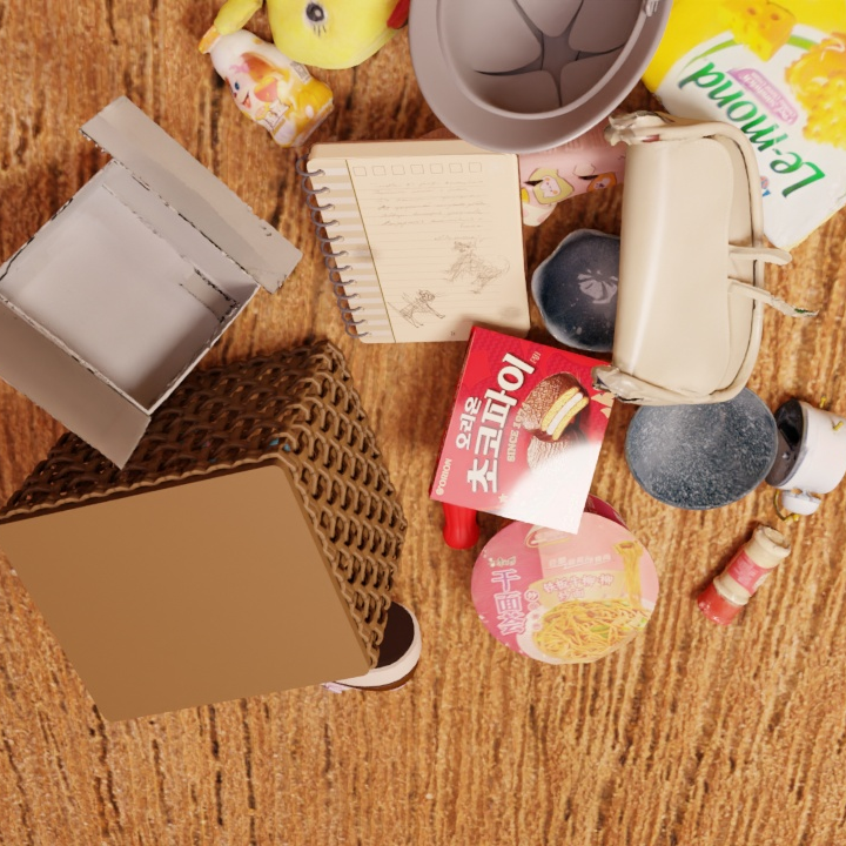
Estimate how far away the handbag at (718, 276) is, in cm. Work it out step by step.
Edge pixels: (703, 121), (703, 403)
Real size ~ 21.1 cm
Size in the image = 403 - 121 = 282 px
Focal length ~ 1080 px
Distance from the camera = focal length * real size / size in the image = 1080 * 21.1 / 282 = 80.8 cm
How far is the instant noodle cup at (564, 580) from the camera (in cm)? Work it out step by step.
Edge pixels: (470, 581), (658, 581)
Real size ~ 18.4 cm
Size in the image = 658 - 470 = 188 px
Distance from the camera = focal length * real size / size in the image = 1080 * 18.4 / 188 = 105.7 cm
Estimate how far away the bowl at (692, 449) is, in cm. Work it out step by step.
Edge pixels: (625, 448), (777, 448)
Real size ~ 14.0 cm
Size in the image = 777 - 625 = 152 px
Distance from the camera = focal length * real size / size in the image = 1080 * 14.0 / 152 = 99.5 cm
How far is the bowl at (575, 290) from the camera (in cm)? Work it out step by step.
Edge pixels: (581, 229), (581, 350)
Real size ~ 10.5 cm
Size in the image = 350 - 229 = 121 px
Distance from the camera = focal length * real size / size in the image = 1080 * 10.5 / 121 = 93.7 cm
